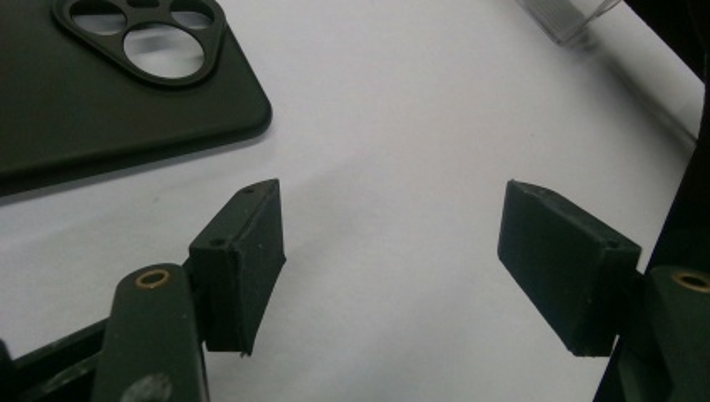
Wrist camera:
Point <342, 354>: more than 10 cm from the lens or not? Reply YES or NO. YES
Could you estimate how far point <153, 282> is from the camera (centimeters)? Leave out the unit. 6.9
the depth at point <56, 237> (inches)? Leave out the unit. 4.6
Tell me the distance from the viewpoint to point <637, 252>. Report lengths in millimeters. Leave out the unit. 68
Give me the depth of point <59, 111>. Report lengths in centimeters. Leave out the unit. 12.2
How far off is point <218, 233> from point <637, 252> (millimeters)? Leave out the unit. 80
